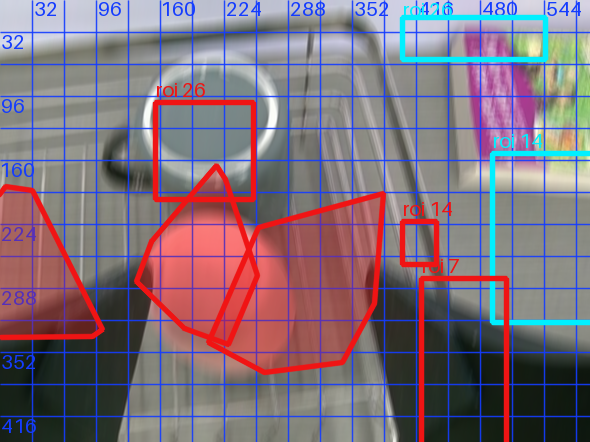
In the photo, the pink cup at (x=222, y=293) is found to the left of the gripper.
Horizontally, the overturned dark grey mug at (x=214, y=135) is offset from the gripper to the left.
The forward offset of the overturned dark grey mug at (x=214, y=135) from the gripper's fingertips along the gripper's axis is 0.083 m.
